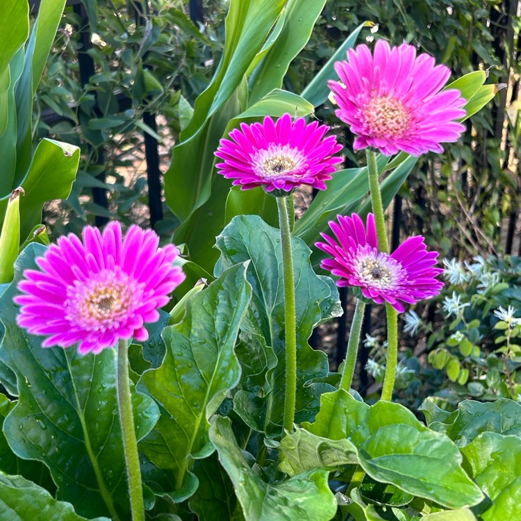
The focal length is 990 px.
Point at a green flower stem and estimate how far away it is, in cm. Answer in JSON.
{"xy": [389, 307], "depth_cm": 64.7}
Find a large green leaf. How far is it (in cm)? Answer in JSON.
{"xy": [194, 377], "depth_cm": 65.4}
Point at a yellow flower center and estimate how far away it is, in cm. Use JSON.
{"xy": [387, 117], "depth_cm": 62.9}
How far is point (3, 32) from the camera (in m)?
0.856
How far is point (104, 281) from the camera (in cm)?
55.0
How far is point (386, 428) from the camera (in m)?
0.610
